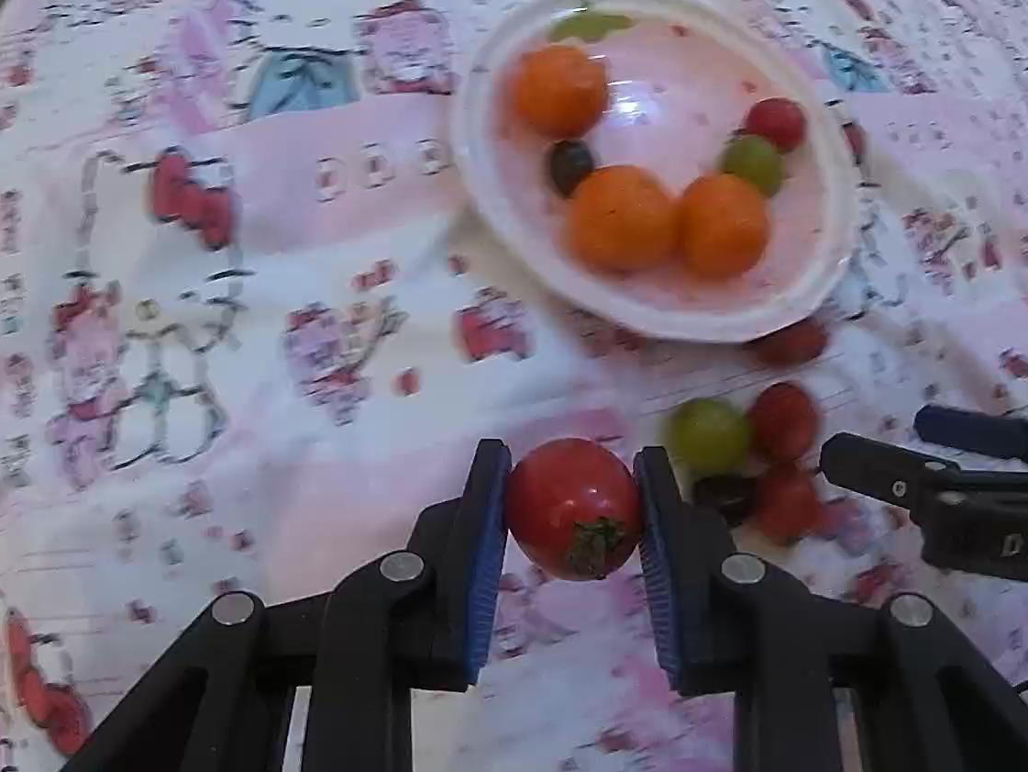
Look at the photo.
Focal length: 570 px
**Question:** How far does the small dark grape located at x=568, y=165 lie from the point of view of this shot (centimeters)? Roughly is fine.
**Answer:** 24 centimeters

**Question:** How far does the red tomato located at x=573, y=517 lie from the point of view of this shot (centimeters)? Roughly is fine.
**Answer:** 10 centimeters

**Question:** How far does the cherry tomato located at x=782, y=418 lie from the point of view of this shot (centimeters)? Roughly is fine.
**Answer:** 21 centimeters

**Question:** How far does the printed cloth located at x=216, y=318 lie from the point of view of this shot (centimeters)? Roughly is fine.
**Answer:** 19 centimeters

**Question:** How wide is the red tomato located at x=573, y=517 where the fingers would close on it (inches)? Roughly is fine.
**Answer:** 1 inch

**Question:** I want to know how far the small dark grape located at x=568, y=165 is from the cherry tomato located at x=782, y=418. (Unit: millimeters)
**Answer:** 137 millimeters

